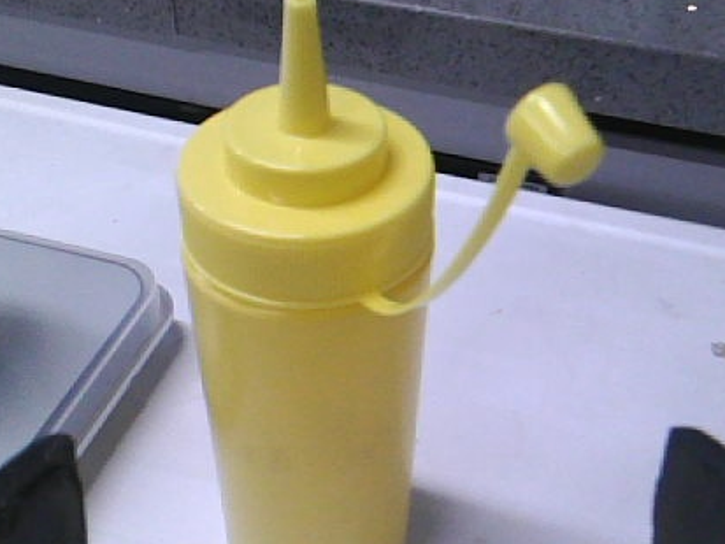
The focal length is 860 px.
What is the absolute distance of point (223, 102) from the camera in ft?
1.693

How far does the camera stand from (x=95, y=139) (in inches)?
19.84

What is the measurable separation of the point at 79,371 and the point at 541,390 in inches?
7.27

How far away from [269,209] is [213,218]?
0.012 metres

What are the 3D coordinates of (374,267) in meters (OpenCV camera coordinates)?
(0.003, -0.001, 0.192)

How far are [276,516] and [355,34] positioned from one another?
271 millimetres

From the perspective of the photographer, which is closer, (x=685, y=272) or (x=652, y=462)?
(x=652, y=462)

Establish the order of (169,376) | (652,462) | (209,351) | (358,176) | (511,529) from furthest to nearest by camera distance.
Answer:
(169,376) > (652,462) > (511,529) > (209,351) > (358,176)

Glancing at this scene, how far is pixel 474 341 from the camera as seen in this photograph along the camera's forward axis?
0.385 m

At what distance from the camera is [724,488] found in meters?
0.096

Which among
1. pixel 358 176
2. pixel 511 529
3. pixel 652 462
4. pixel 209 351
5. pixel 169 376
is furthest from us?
pixel 169 376

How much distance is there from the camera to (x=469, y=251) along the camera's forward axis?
17.1 centimetres

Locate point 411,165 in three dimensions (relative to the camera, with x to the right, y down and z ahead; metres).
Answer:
(0.011, -0.024, 0.197)

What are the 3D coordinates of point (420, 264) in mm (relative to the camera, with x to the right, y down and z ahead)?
(13, -2, 200)

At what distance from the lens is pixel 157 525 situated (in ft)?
1.020

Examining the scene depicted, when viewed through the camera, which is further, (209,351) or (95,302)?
(95,302)

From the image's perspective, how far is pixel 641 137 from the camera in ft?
1.470

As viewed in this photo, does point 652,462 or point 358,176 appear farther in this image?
point 652,462

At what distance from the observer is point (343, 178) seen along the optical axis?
185mm

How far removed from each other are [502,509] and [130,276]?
0.174 meters

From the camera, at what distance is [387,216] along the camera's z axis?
186 millimetres

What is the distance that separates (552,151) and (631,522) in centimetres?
23.8

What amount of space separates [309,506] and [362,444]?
0.093ft
